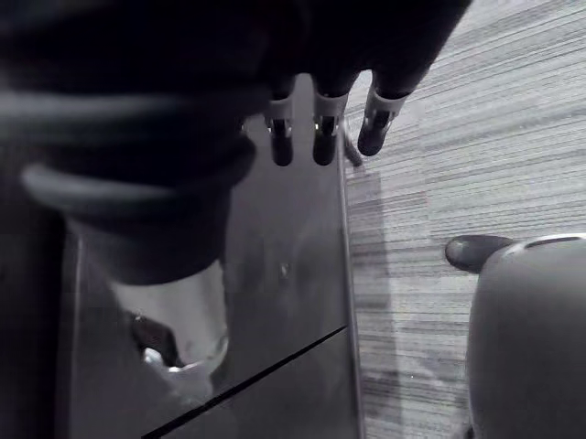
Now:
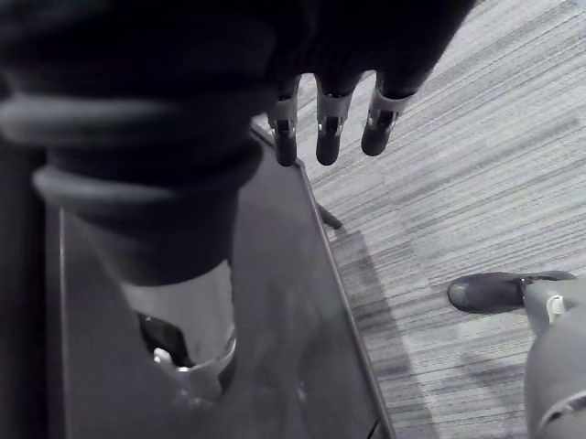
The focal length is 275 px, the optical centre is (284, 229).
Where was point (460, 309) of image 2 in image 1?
[452, 264]
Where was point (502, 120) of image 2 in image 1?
[564, 80]
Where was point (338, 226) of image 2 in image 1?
[358, 164]
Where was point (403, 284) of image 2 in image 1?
[405, 232]
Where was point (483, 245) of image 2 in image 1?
[498, 209]
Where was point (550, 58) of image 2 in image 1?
out of view
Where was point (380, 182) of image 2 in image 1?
[414, 125]
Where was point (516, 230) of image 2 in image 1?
[537, 200]
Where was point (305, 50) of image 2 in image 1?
on the gripper
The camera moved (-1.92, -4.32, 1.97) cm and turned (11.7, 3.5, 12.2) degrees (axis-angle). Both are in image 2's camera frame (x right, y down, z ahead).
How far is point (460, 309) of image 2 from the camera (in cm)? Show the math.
Match in image 1: (452, 264)
Lens distortion: small
Corrected for the turn = (452, 264) rotated by (-11.7, -3.5, -12.2) degrees = (444, 285)
Parallax in y = 285 - 309 = -24 px
Pixels from centre = 285 - 229 = 56 px
Depth = (focal length × move down - pixels from centre × move ahead) / parallax = (275 × (-4.32) - 56 × 1.97) / (-24) = (-1188 - 110.32) / (-24) = -1298.32 / (-24) = 54.1 cm
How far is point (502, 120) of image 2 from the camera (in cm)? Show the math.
Match in image 1: (564, 80)
Lens distortion: too large to triangulate
Depth ≈ 57.4 cm
